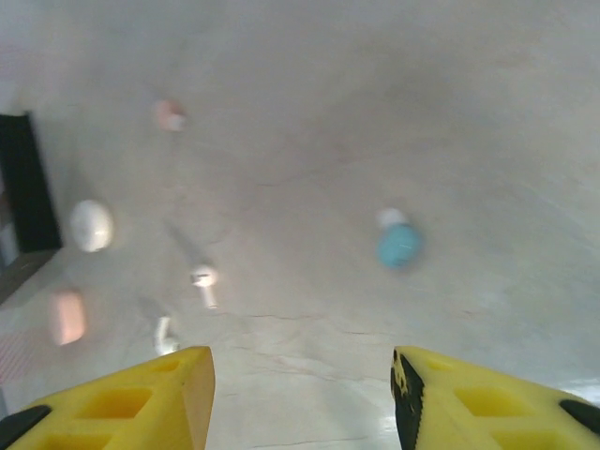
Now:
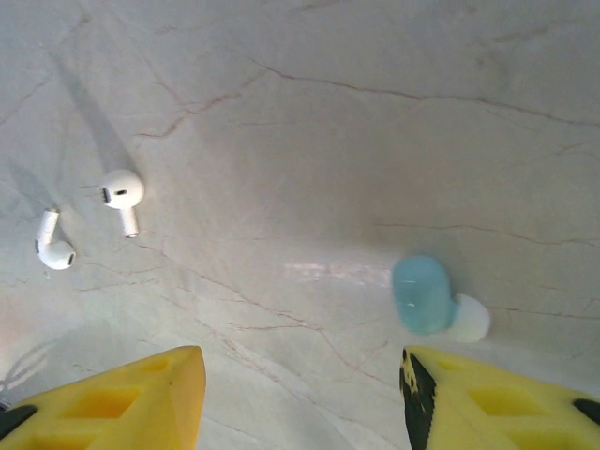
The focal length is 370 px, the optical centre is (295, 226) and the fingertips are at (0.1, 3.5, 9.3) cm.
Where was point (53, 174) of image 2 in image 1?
[164, 292]
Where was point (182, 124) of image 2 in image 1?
[233, 228]
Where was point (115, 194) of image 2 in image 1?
[199, 276]
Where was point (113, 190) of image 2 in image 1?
[197, 274]
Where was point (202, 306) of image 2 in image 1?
[257, 339]
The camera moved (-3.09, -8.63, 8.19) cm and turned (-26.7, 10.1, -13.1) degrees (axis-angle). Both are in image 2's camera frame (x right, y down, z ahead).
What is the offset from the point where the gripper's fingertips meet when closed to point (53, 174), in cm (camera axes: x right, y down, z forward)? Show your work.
Same point in image 1: (164, 292)
Lens distortion: small
With the camera's turn undone = (164, 292) rotated by (26.7, -10.1, 13.1) degrees = (83, 70)
Disparity in y = 70 - 174 = -104 px
Pixels from centre = 70 - 226 = -156 px
Depth = (focal length * move down - pixels from centre * move ahead) / disparity = (370 * (-8.63) - (-156) * 8.19) / (-104) = (-3193.1 - (-1277.64)) / (-104) = -1915.46 / (-104) = 18.4 cm
Right of the camera ≈ -12.2 cm
Down from the camera ≈ -2.6 cm
From the fingertips = (right, down, depth) - fingertips = (-12.2, -2.6, 18.4) - (0.1, 3.5, 9.3) = (-12.3, -6.1, 9.1) cm
Is that point where the fingertips would close? no
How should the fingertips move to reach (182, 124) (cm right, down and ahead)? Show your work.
Same point in image 1: (233, 228)
Lens distortion: small
With the camera's turn undone = (233, 228) rotated by (26.7, -10.1, 13.1) degrees = (173, 12)
Disparity in y = 12 - 124 = -112 px
Pixels from centre = 12 - 226 = -214 px
Depth = (focal length * move down - pixels from centre * move ahead) / disparity = (370 * (-8.63) - (-214) * 8.19) / (-112) = (-3193.1 - (-1752.66)) / (-112) = -1440.44 / (-112) = 12.9 cm
Right of the camera = (x - centre x) * depth / focal length = (182 - 295) * 12.9 / 370 = -3.9 cm
Down from the camera = (y - centre y) * depth / focal length = (124 - 226) * 12.9 / 370 = -3.6 cm
From the fingertips = (right, down, depth) - fingertips = (-3.9, -3.6, 12.9) - (0.1, 3.5, 9.3) = (-4.0, -7.1, 3.6) cm
Is that point where the fingertips would close? no
